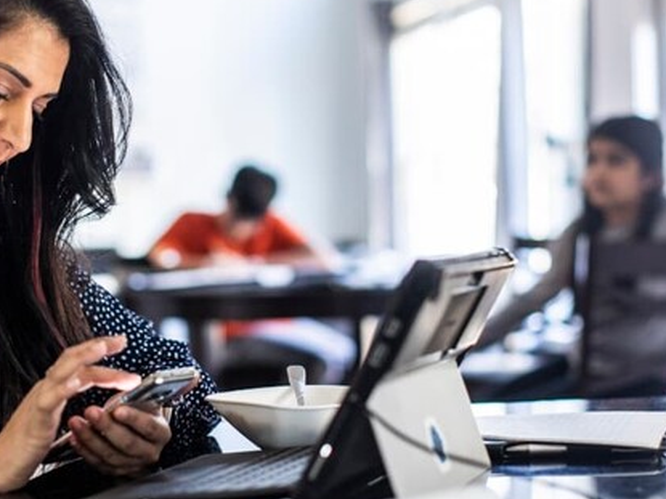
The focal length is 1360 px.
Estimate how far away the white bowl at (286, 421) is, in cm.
145.2
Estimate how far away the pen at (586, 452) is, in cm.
144.8
